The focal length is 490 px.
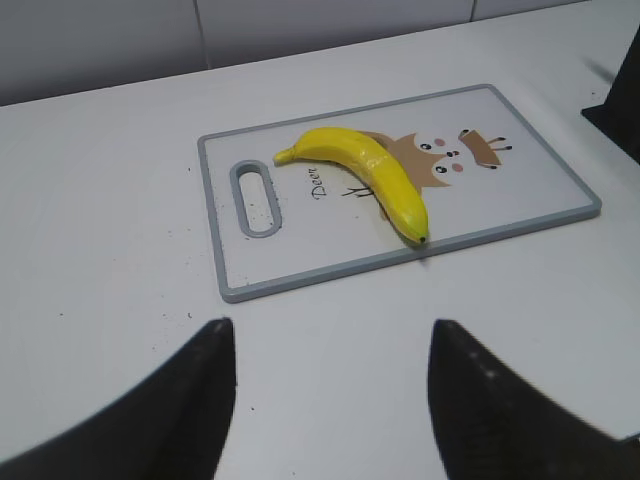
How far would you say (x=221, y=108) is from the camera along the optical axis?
1.946ft

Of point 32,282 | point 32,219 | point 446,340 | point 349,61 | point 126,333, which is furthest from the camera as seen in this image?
point 349,61

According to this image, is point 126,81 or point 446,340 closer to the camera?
point 446,340

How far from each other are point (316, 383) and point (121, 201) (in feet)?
0.894

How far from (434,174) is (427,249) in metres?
0.100

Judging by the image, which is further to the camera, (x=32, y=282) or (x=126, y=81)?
(x=126, y=81)

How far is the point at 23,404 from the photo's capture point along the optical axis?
0.355 m

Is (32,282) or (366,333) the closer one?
(366,333)

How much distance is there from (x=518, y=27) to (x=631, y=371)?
522 millimetres

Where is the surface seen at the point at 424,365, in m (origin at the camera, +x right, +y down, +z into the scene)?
(0.077, 0.106, 0.365)

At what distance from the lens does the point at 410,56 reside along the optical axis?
2.171ft

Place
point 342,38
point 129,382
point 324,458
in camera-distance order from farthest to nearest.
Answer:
point 342,38 → point 129,382 → point 324,458

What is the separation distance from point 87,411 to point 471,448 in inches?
13.22

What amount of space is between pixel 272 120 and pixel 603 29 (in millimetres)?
491

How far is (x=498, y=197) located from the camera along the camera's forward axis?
1.553 feet

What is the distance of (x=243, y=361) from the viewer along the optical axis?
0.372 meters

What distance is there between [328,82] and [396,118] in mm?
115

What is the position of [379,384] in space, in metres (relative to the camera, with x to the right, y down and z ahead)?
(0.043, 0.117, 0.357)

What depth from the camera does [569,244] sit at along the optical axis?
439mm

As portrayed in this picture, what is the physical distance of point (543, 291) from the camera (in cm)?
40.7

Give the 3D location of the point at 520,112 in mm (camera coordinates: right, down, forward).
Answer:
(230, -127, 569)

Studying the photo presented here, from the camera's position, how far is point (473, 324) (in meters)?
0.388

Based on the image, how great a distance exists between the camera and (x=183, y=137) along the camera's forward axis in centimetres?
55.8
